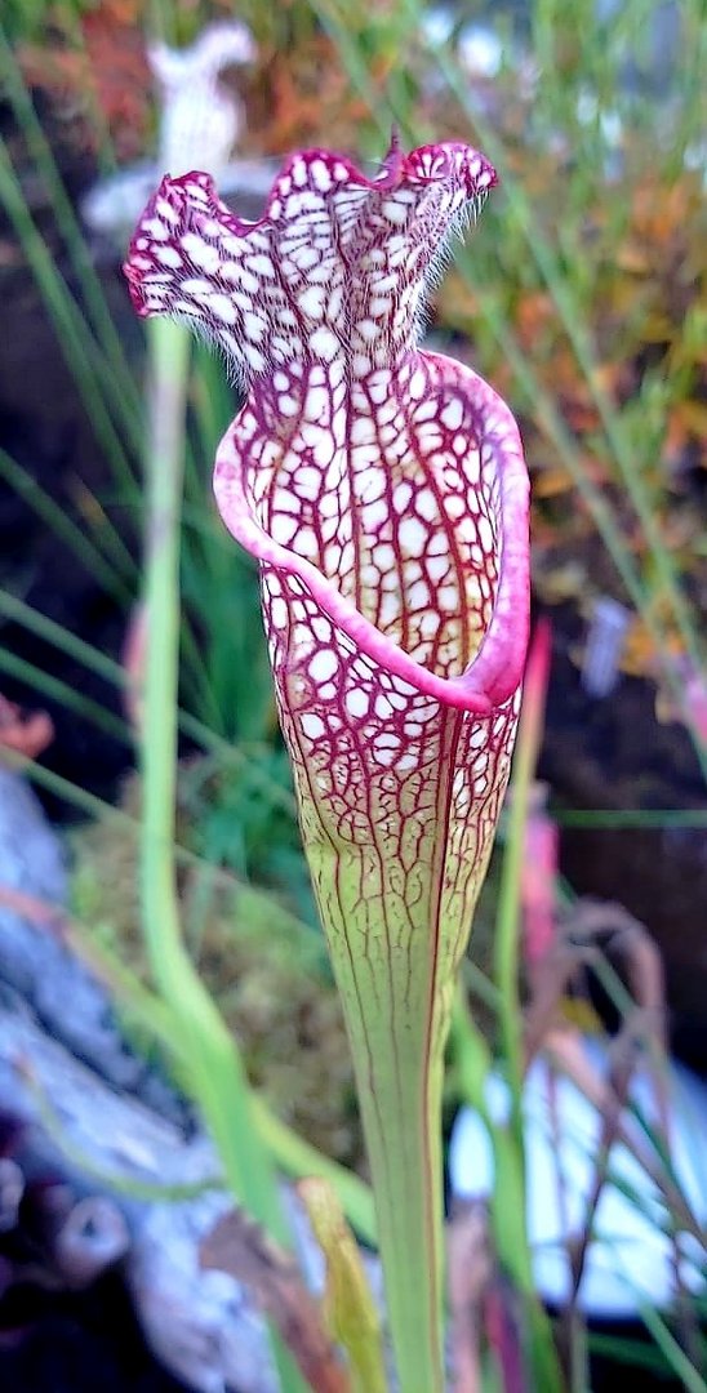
(1) How broad is the pink peristome rim at (364, 633)? Give it in centimeters. A rough figure will do. Just the number.
Solution: 5
(2) The pink peristome rim at (364, 633) — depth? Give it in centimeters. A rough figure will do. Just the number.
Solution: 21
